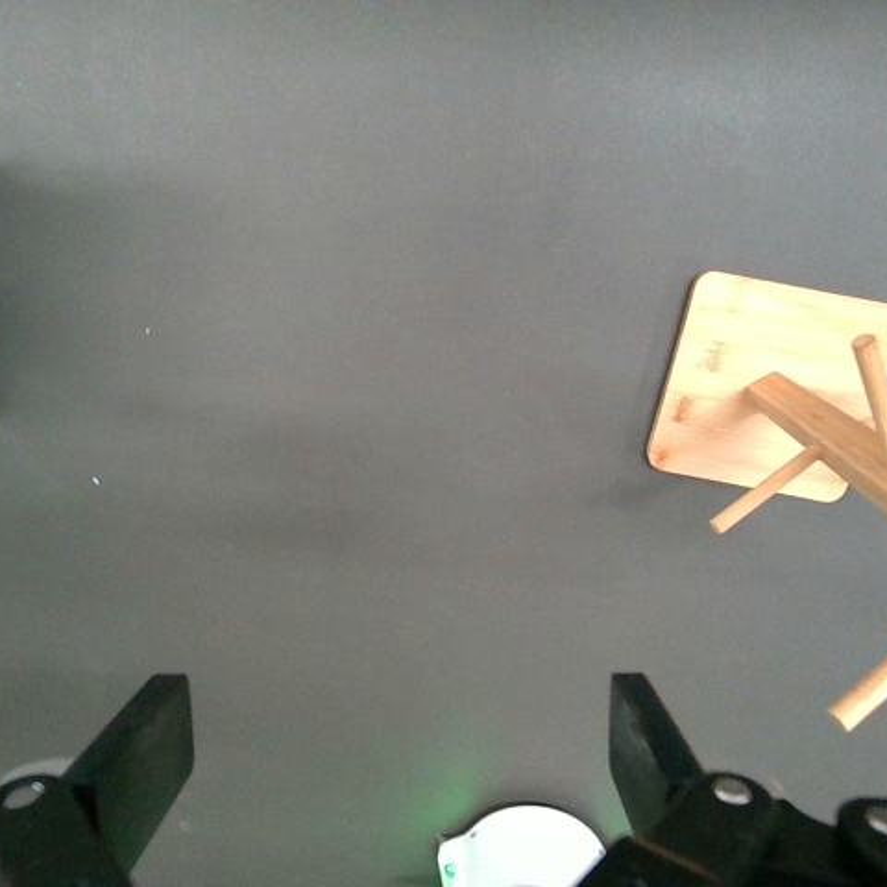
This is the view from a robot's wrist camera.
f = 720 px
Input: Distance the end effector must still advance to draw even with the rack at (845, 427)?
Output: ~254 mm
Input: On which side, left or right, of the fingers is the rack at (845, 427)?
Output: Right
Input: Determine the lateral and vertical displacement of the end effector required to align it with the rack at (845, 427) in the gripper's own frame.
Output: Right 253 mm / up 41 mm
